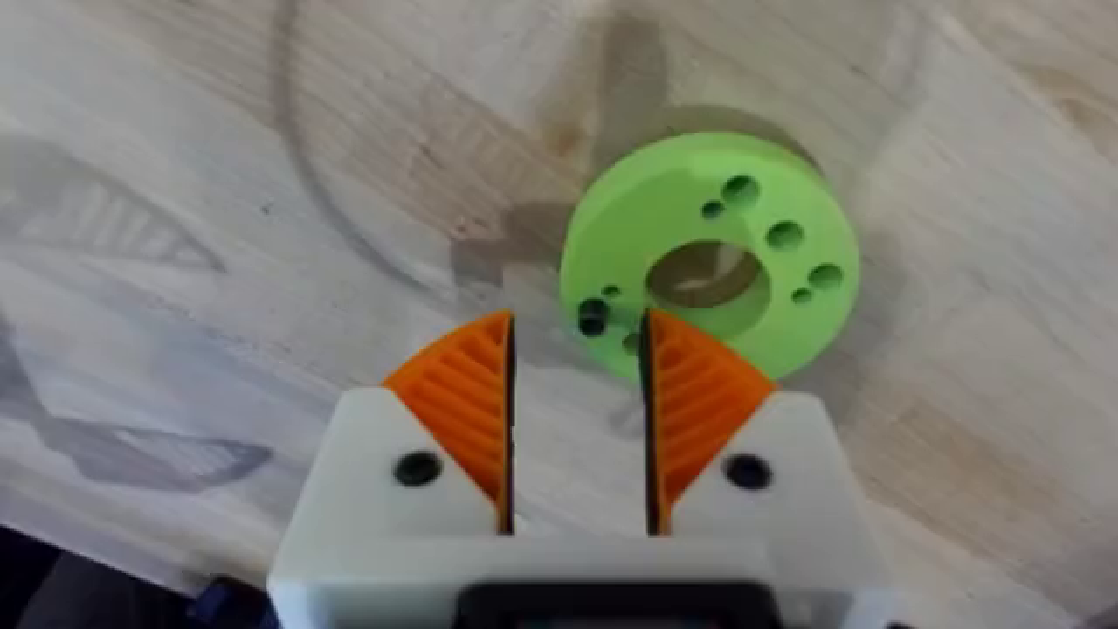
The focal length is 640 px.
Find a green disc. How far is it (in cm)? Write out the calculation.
Pixel: (708, 186)
Opposite edges: (563, 255), (858, 255)
Apparent span = 858 - 563 = 295 px
Actual span ~ 8.4 cm
Depth = focal length * actual span / apparent span = 640 * 8.4 / 295 = 18.2 cm
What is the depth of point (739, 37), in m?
0.17
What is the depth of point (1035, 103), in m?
0.17
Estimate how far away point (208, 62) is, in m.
0.19
